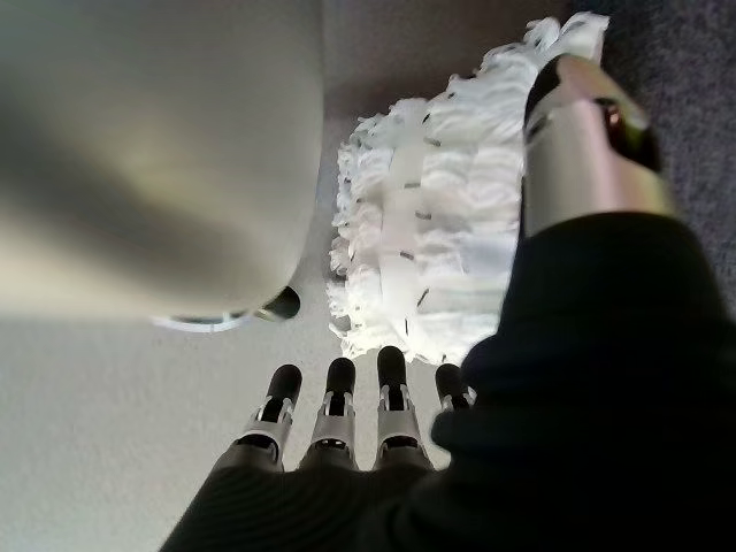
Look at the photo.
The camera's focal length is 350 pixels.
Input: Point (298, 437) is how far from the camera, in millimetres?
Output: around 533 millimetres
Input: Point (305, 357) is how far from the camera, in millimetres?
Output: around 525 millimetres
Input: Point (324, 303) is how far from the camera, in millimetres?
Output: around 527 millimetres
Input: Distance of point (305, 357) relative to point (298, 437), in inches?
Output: around 5 inches
